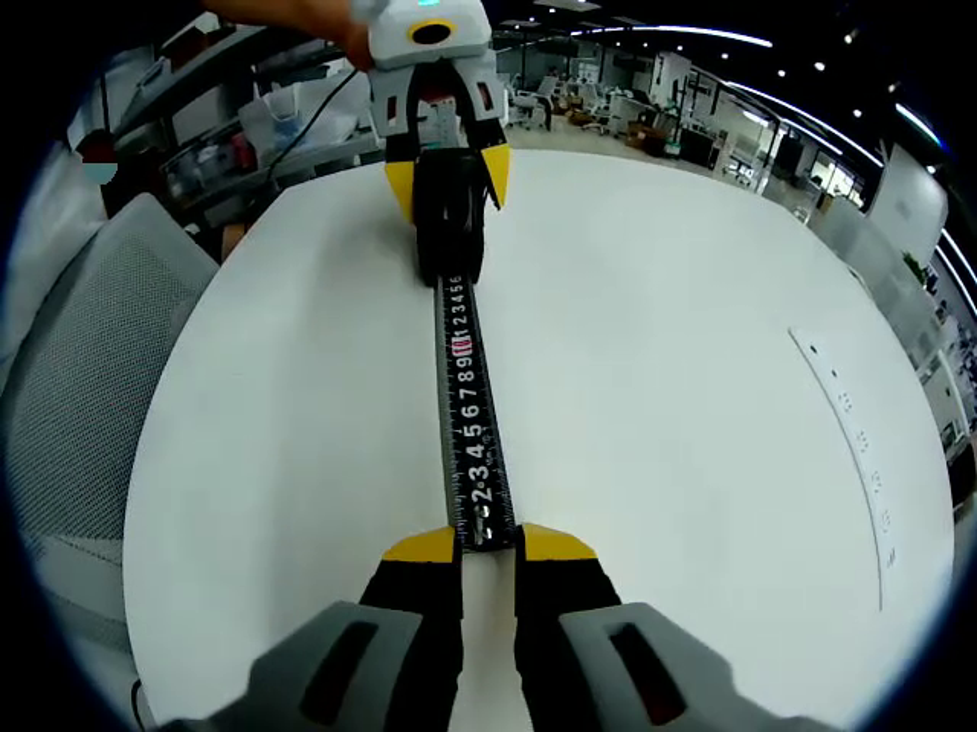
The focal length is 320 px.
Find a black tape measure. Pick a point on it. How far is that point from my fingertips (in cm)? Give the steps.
Where the fingertips would meet: at (504, 523), depth ≈ 12.5 cm
Black tape measure: at (477, 484), depth ≈ 12.2 cm
Forward = object depth - fingertip depth = 12.2 - 12.5 = -0.3 cm
Right of the fingertips ≈ -1.1 cm
Down from the fingertips ≈ -1.9 cm
Total distance = √(forward² + right² + down²) = √((-0.3)² + (-1.1)² + (-1.9)²) = 2.2 cm
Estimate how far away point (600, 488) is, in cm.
13.9
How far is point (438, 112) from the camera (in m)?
0.668
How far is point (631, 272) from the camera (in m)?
0.237
